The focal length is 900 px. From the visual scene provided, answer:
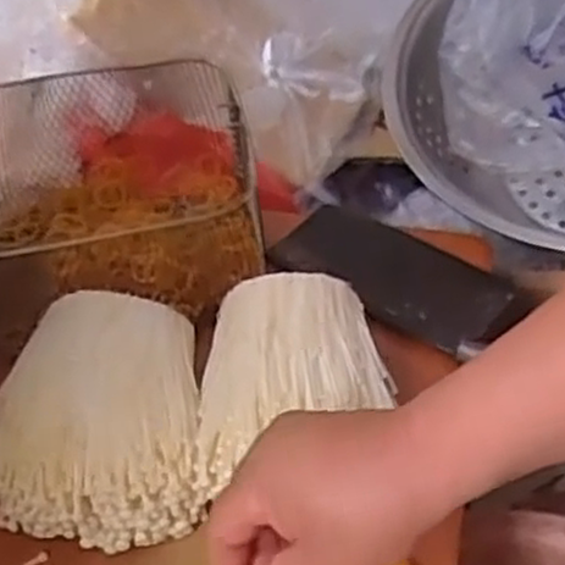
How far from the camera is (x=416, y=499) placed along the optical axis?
37.8 cm

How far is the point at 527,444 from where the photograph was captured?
366 millimetres

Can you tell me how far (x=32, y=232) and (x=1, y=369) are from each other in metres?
0.134

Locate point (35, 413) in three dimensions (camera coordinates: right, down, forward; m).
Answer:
(-0.132, 0.070, 0.503)

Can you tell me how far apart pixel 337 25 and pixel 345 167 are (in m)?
0.140

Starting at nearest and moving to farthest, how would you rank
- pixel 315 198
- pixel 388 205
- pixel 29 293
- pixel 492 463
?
pixel 492 463, pixel 29 293, pixel 315 198, pixel 388 205

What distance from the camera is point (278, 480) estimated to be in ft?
1.285

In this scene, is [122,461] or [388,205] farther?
[388,205]

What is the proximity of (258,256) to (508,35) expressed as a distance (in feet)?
0.914

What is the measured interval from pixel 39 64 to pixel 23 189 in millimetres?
111

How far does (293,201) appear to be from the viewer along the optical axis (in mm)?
791

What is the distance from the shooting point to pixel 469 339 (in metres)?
0.577

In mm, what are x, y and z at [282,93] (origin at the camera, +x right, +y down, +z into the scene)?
(1, -179, 846)

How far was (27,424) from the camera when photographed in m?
0.501

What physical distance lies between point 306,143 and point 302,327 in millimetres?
368

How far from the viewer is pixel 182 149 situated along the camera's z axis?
731mm

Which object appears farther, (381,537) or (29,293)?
(29,293)

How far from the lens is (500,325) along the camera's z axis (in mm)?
593

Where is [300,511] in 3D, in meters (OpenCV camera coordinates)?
(0.008, 0.097, 0.389)

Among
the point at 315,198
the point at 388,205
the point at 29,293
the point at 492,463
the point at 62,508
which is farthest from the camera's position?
the point at 388,205

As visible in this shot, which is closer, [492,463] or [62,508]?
[492,463]

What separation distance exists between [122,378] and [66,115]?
0.874 ft

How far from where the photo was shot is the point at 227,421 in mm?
497
